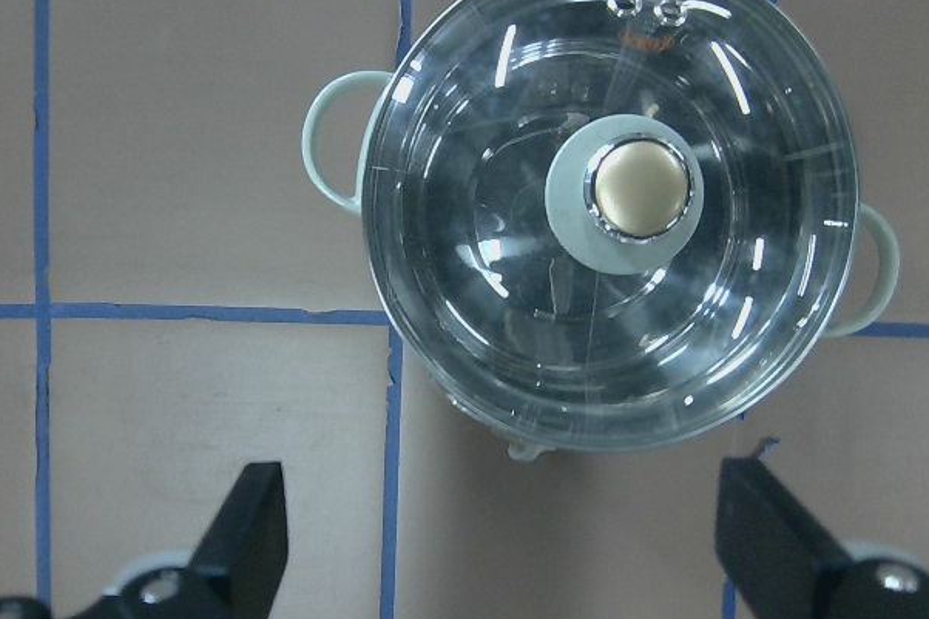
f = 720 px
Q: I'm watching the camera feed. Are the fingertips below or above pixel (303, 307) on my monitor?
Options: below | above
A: below
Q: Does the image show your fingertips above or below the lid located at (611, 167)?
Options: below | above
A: below
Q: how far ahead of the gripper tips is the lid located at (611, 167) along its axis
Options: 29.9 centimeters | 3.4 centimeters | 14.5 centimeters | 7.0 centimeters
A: 14.5 centimeters
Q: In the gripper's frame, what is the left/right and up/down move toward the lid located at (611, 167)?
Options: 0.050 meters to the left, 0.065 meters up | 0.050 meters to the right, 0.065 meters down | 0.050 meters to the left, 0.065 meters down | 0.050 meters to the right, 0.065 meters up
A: 0.050 meters to the right, 0.065 meters up
